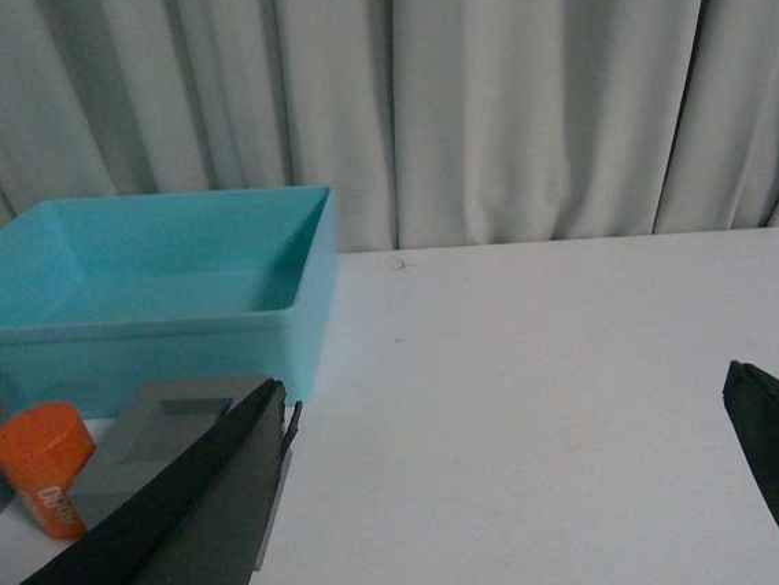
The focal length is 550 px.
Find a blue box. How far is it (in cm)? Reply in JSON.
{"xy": [224, 289], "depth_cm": 60.6}
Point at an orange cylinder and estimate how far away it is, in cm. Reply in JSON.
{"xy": [47, 444], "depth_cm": 32.8}
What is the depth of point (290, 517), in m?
0.370
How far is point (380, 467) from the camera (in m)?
0.403
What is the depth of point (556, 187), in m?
0.656
